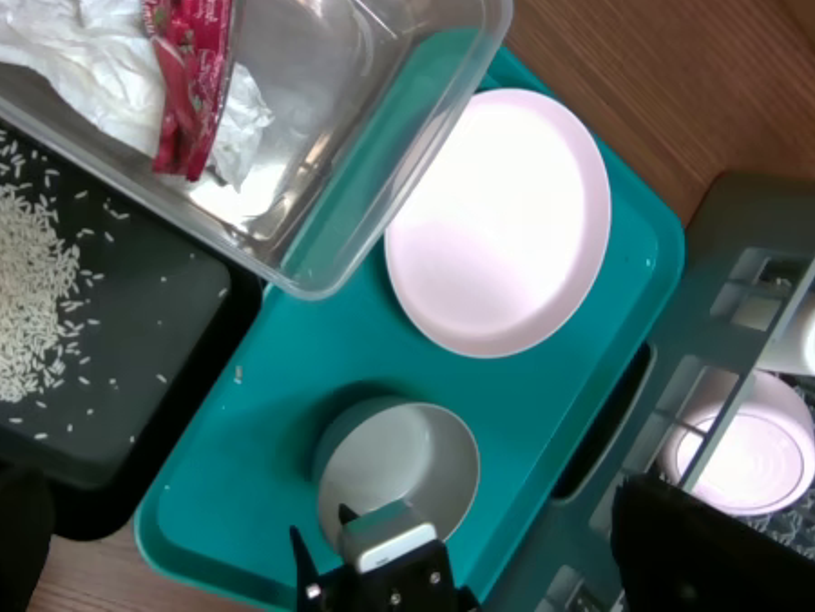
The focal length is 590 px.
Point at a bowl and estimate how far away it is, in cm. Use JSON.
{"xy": [500, 229], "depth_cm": 42.6}
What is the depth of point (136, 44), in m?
0.282
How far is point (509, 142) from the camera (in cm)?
40.8
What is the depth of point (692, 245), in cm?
49.1
